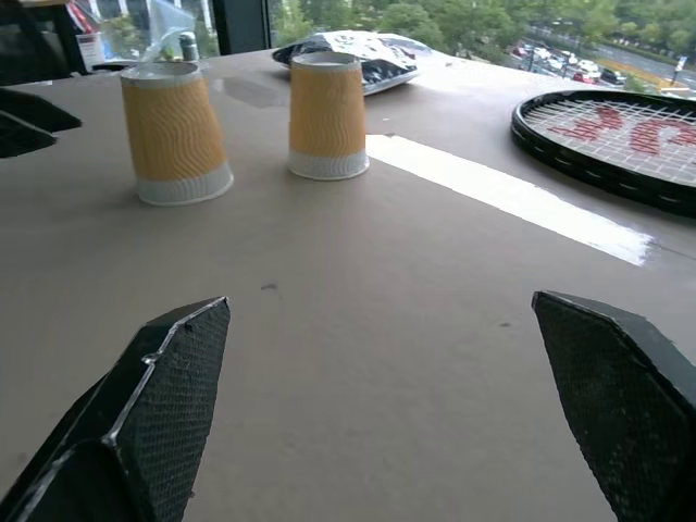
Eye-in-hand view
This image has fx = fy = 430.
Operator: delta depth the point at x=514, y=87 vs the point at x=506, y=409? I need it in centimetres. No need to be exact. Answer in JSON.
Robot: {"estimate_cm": 40}
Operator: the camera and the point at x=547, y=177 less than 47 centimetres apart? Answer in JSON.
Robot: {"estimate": true}
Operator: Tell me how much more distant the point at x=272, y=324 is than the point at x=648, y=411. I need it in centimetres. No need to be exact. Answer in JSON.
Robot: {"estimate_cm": 13}
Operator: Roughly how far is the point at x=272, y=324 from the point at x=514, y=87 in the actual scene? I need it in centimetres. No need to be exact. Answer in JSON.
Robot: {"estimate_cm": 51}
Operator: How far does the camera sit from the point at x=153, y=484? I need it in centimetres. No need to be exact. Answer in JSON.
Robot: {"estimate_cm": 6}
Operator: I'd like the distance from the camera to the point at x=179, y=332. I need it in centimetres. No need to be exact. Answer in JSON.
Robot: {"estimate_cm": 8}
